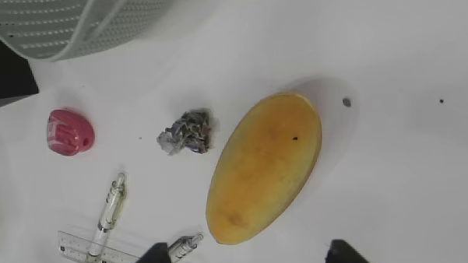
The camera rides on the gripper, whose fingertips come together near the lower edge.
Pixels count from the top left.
How far must the end effector move forward until its tips are level with the basket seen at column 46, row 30? Report lengths in meters. Return JSON.
Answer:
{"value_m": 0.181}
Is the basket on the left or right of the gripper as seen in the photo? Return JSON.
Answer:
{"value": "left"}
Robot, how far up or down in your own frame do you need to shift to line up with the basket? Report lengths in meters. Return JSON. Positive means down.
Answer:
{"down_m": -0.052}
